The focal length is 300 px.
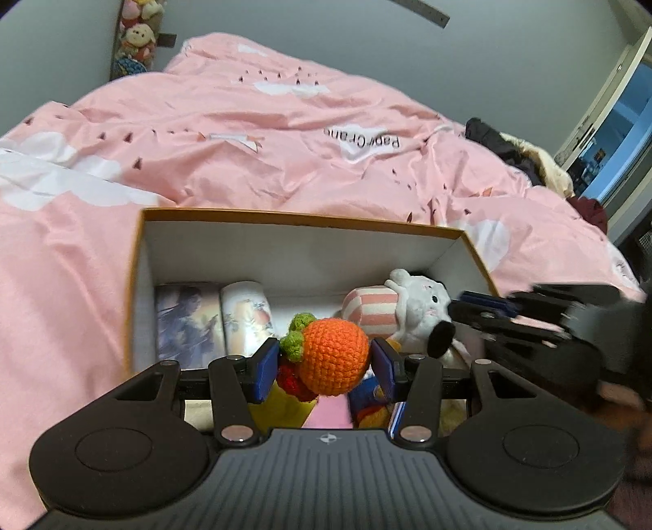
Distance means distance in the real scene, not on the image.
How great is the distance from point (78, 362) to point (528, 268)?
17.66 inches

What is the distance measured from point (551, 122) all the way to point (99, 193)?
2563 millimetres

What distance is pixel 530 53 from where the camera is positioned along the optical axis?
1256 mm

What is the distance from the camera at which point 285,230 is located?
225 millimetres

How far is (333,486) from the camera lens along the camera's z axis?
0.147 ft

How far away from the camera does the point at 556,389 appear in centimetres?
11.5

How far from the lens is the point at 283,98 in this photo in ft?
1.670

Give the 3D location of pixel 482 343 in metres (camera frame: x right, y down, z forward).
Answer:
(0.096, 0.045, 0.168)

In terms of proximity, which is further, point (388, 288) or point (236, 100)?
point (236, 100)

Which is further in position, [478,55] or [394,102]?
[478,55]

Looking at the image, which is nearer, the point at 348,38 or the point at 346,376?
the point at 346,376

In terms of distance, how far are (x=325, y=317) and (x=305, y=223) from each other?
0.114 metres

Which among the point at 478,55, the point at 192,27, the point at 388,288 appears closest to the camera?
the point at 388,288

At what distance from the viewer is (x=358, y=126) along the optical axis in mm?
541

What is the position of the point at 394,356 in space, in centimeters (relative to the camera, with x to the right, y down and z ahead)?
(2.6, 3.4, 11.3)

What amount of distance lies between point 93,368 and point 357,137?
542 mm

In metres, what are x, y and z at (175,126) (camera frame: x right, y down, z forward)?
(-0.215, -0.202, 0.354)

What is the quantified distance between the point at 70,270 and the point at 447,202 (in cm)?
51.8

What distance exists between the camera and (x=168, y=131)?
0.336 meters

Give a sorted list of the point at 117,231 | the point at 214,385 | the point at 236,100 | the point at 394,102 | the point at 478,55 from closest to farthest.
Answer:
the point at 214,385, the point at 117,231, the point at 236,100, the point at 394,102, the point at 478,55

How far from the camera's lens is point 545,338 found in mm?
145

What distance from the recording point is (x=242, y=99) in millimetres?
461

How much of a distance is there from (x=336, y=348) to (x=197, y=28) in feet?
6.203
